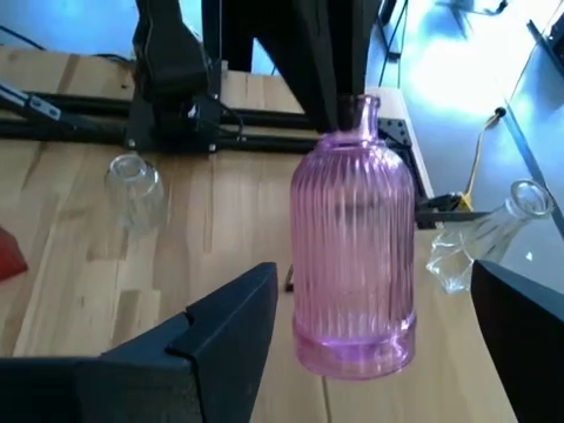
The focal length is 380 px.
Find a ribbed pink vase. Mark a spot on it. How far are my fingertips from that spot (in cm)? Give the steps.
Where the fingertips would meet: at (377, 275), depth ≈ 10.9 cm
Ribbed pink vase: at (351, 186), depth ≈ 16.2 cm
Forward = object depth - fingertip depth = 16.2 - 10.9 = 5.3 cm
Right of the fingertips ≈ -0.6 cm
Down from the fingertips ≈ -2.9 cm
Distance = sqrt(forward^2 + right^2 + down^2) = sqrt(5.3^2 + (-0.6)^2 + (-2.9)^2) = 6.1 cm
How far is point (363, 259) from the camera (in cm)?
16.2
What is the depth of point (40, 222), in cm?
45.9
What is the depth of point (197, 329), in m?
0.065
